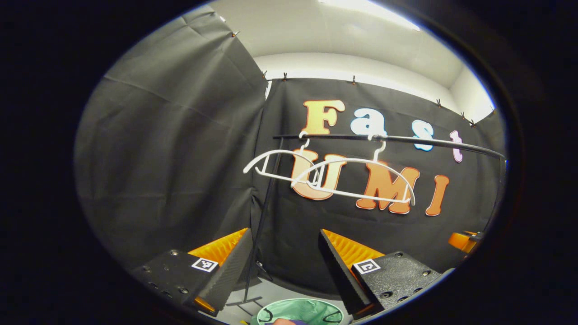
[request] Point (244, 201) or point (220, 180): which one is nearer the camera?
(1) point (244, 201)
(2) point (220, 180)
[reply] 2
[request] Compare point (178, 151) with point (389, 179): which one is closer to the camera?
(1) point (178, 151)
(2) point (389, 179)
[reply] 1
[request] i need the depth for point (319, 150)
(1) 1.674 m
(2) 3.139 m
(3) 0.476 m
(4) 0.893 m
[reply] 4
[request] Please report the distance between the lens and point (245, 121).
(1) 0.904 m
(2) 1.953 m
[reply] 1
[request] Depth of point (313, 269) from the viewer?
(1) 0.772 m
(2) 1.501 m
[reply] 1
